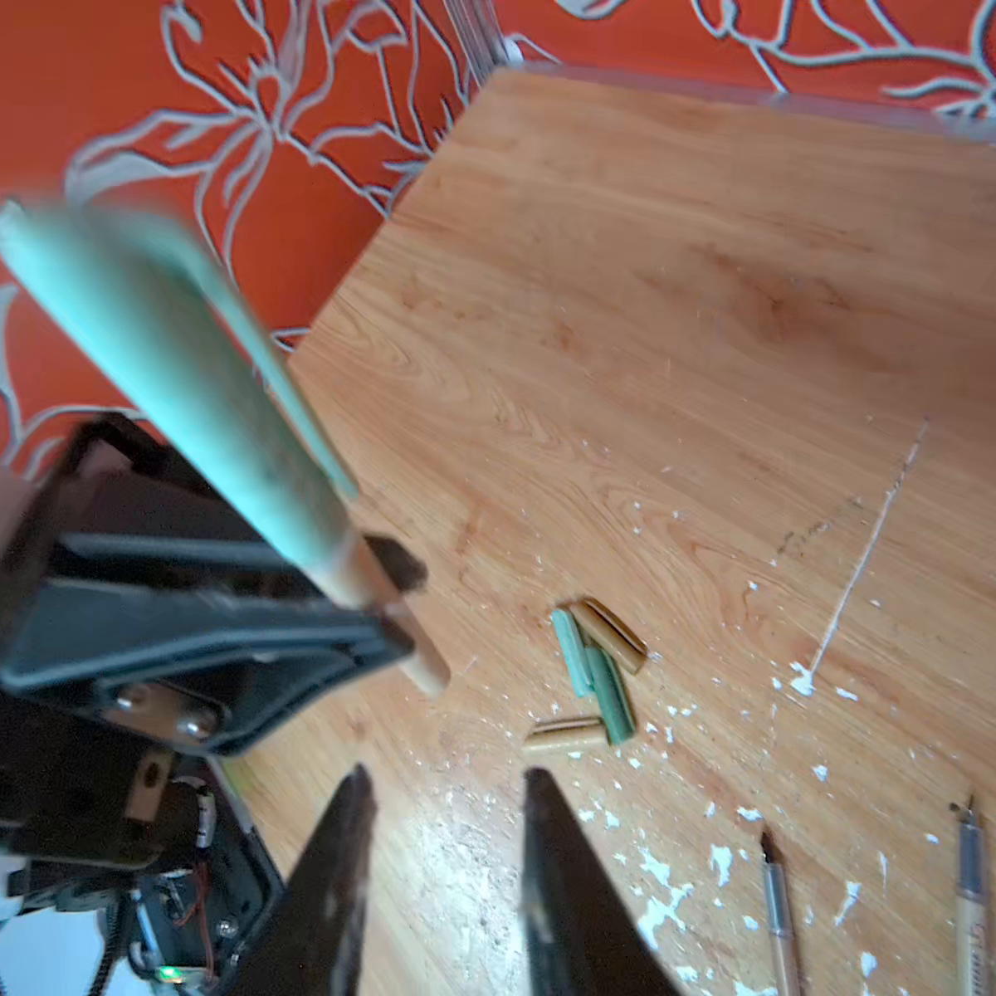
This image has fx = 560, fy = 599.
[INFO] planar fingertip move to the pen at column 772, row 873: 18 cm right; 22 cm down
